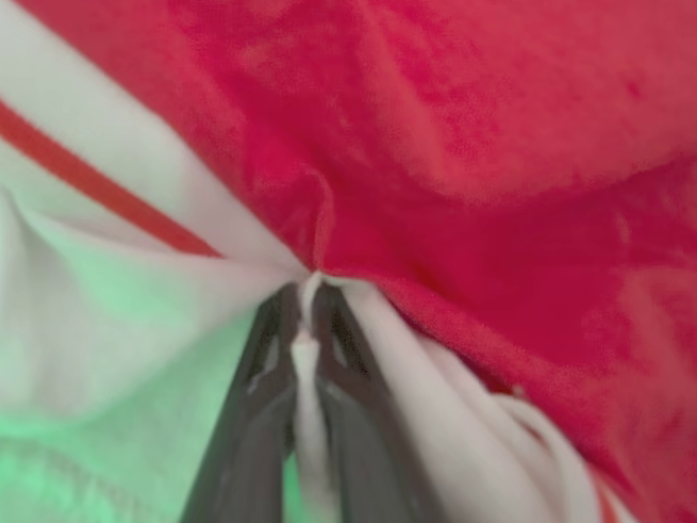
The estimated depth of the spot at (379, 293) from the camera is 0.096 m.
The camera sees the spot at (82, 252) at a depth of 0.081 m.
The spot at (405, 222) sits 0.101 m from the camera.
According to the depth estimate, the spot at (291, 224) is 0.095 m from the camera.
